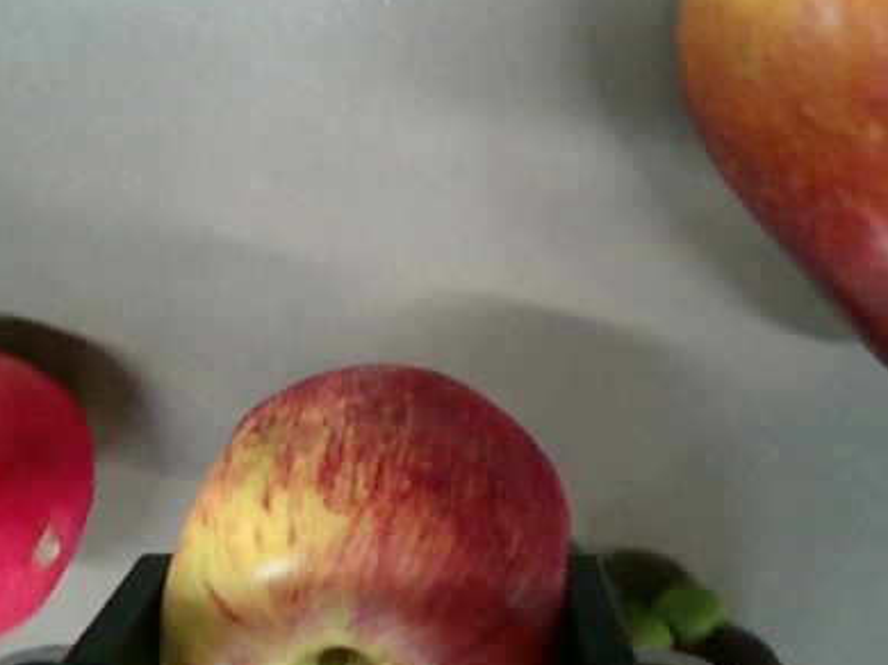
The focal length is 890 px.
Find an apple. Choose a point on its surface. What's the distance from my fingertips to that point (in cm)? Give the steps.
Where the fingertips would meet: at (366, 623), depth ≈ 16.4 cm
Apple: at (365, 597), depth ≈ 12.0 cm
Ahead = object depth − fingertip depth = 12.0 − 16.4 = -4.4 cm
Right of the fingertips ≈ 0.3 cm
Down from the fingertips ≈ -2.0 cm
Total distance = √(ahead² + right² + down²) = √((-4.4)² + 0.3² + (-2.0)²) = 4.8 cm
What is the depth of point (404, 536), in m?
0.12
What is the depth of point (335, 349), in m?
0.23
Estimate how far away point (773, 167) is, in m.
0.16
